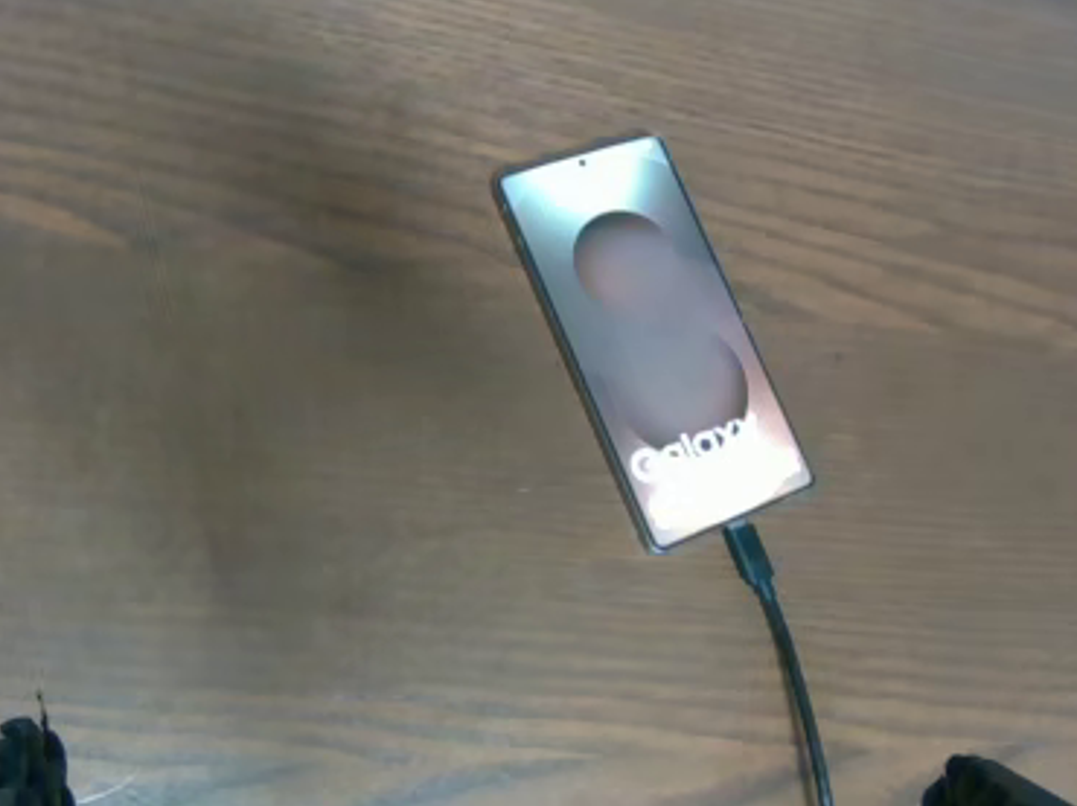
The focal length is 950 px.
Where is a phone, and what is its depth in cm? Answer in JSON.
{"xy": [656, 341], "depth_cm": 37.6}
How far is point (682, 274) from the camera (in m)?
0.385
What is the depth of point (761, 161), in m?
0.418
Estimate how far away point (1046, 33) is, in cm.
48.5
